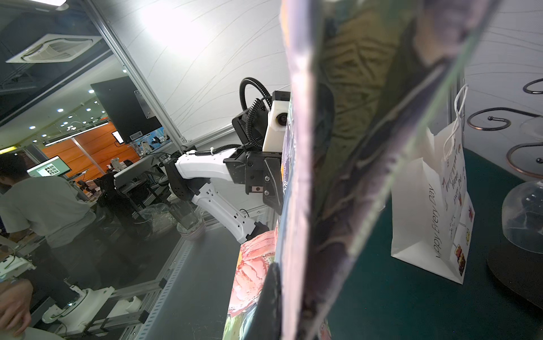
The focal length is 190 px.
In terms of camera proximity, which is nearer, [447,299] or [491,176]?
[447,299]

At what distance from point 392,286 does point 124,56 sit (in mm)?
1048

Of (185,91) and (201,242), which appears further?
(201,242)

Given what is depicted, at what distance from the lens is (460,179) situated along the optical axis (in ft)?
1.435

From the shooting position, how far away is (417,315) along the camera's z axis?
0.400m

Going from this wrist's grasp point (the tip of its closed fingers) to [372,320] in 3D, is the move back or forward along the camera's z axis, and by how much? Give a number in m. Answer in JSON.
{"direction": "forward", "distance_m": 0.325}

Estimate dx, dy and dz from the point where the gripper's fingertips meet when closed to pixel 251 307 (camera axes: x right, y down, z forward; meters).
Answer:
(-0.026, 0.075, 0.086)

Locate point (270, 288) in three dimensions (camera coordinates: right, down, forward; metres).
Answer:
(-0.003, 0.045, 0.075)

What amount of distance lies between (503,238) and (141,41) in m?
1.159

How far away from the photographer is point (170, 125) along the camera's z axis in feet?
2.521

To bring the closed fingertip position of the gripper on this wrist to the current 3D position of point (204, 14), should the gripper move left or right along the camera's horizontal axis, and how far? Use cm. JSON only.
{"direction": "left", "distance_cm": 23.6}

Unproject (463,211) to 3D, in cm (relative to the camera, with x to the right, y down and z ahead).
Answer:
(45.0, 10.4, 46.2)

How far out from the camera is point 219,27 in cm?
61.4

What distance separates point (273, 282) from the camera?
0.078m

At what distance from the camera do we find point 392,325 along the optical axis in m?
0.401

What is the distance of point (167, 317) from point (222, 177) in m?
0.539

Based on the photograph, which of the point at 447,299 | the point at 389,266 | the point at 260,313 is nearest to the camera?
the point at 260,313

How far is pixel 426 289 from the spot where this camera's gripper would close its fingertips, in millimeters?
515

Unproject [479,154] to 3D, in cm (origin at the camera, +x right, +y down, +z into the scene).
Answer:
(70.6, -3.6, 66.7)

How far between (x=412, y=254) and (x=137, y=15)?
1030 millimetres

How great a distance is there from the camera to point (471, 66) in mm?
581

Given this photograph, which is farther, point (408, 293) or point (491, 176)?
point (491, 176)

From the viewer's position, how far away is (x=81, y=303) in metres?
0.716

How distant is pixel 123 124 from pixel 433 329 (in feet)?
3.629

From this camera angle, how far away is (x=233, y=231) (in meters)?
0.552

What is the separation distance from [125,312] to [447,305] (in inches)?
38.30

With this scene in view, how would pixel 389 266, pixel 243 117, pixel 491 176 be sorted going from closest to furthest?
pixel 243 117, pixel 389 266, pixel 491 176
